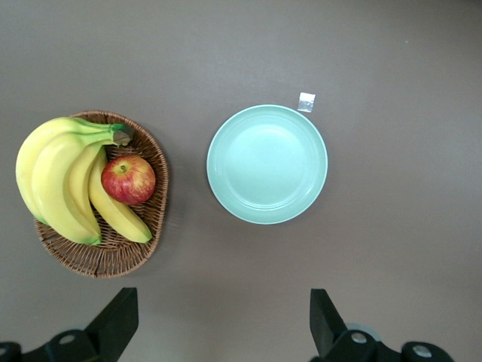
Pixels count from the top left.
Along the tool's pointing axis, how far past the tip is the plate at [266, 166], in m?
0.341 metres
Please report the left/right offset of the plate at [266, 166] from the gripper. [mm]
Right by 50 millimetres
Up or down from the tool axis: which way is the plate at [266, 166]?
Up
